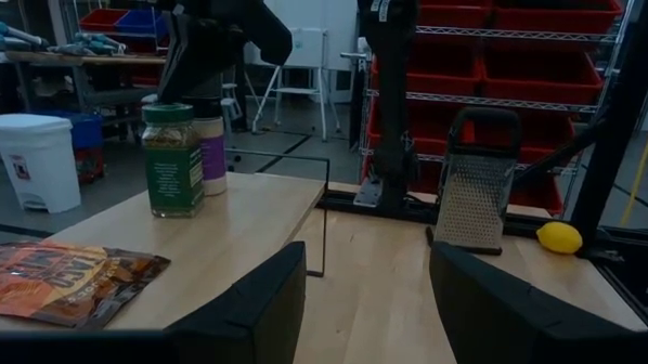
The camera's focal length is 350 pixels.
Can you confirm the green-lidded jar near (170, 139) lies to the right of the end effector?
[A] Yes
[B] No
[B]

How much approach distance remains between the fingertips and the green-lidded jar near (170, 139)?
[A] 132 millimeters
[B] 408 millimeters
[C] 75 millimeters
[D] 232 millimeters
[D]

